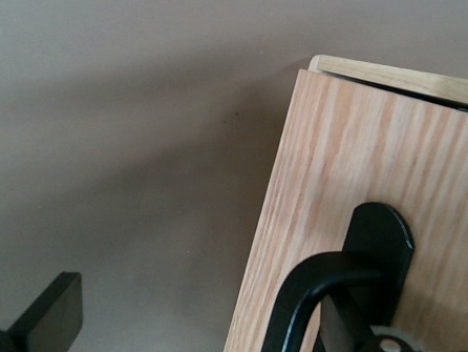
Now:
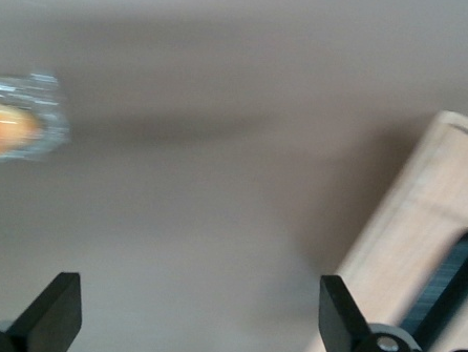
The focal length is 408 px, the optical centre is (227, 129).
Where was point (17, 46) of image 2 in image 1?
out of view
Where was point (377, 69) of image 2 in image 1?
[181, 26]
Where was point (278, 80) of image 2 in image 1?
[17, 75]
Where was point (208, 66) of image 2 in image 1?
out of view
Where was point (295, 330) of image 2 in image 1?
out of view
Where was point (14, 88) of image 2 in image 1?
out of view
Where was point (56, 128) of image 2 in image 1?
out of view
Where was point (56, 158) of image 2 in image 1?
out of view
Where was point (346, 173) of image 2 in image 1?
[196, 188]
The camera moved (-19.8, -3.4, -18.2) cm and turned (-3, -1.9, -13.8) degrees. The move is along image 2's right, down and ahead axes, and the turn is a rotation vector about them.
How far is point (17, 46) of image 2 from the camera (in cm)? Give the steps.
Same point in image 1: out of view, so can't triangulate
Estimated depth ≈ 40.4 cm
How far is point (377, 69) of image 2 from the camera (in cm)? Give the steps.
Same point in image 1: (181, 26)
Lens distortion: small
Corrected for the turn = (181, 26) rotated by (3, 1.9, 13.8) degrees = (223, -3)
Disparity in x = 223 - 377 = -154 px
Pixels from centre = 223 - 227 = -4 px
Depth = (focal length · move right - pixels from centre · move ahead) / disparity = (408 · (-19.8) - (-4) · (-18.2)) / (-154) = (-8078.4 - 72.8) / (-154) = -8151.2 / (-154) = 52.9 cm
